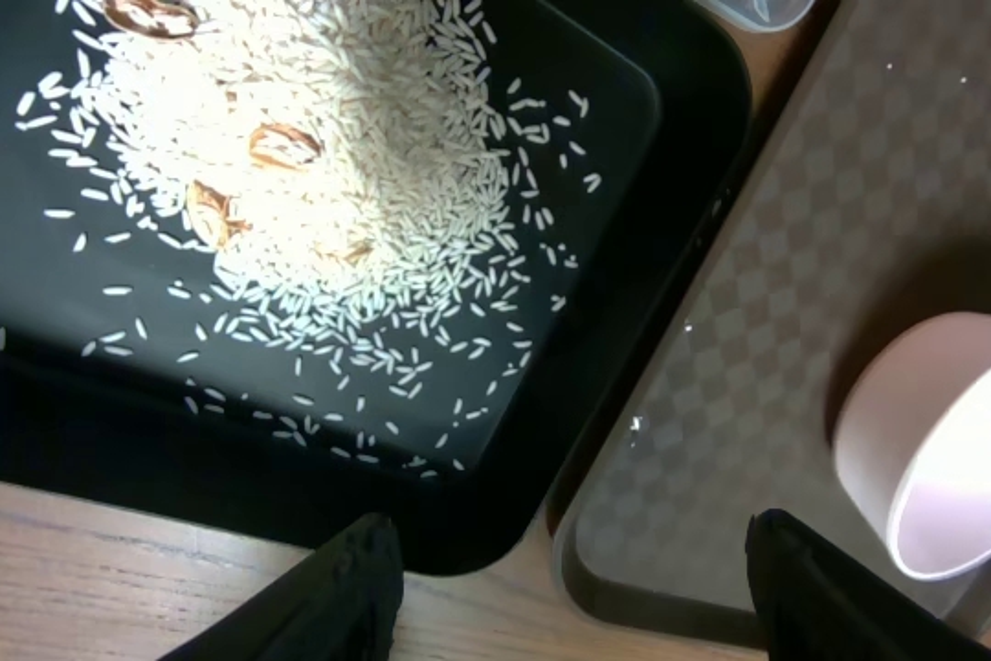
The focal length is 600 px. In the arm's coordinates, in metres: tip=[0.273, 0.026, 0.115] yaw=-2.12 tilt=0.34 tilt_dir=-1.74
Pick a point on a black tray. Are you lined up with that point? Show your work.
Black tray: at (94, 437)
Spot straight below the gripper: (456, 315)
Error right in the picture ~ -0.107 m
Error up in the picture ~ -0.022 m
Picture right, in the arm's axes = (cos(yaw), sin(yaw)) = (cos(-2.12), sin(-2.12)) = (-0.522, -0.853)
Picture up, in the arm's axes = (-sin(yaw), cos(yaw)) = (0.853, -0.522)
Move = error right * picture right + error up * picture up = -0.107 * (-0.522, -0.853) + (-0.022) * (0.853, -0.522) = (0.037, 0.103) m
Goal = tip + move = (0.273, 0.026) + (0.037, 0.103) = (0.310, 0.129) m
Distance to move = sqrt(0.037**2 + 0.103**2) = 0.109 m
Lined up (within 0.02 m)? 0.109 >= 0.02, so no
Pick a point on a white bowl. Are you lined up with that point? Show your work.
White bowl: at (975, 368)
Spot straight below the gripper: (456, 315)
Error right in the picture ~ 0.197 m
Error up in the picture ~ -0.025 m
Picture right, in the arm's axes = (cos(yaw), sin(yaw)) = (cos(-2.12), sin(-2.12)) = (-0.522, -0.853)
Picture up, in the arm's axes = (-sin(yaw), cos(yaw)) = (0.853, -0.522)
Move = error right * picture right + error up * picture up = 0.197 * (-0.522, -0.853) + (-0.025) * (0.853, -0.522) = (-0.124, -0.155) m
Goal = tip + move = (0.273, 0.026) + (-0.124, -0.155) = (0.149, -0.129) m
Distance to move = sqrt((-0.124)**2 + (-0.155)**2) = 0.198 m
Lined up (within 0.02 m)? 0.198 >= 0.02, so no
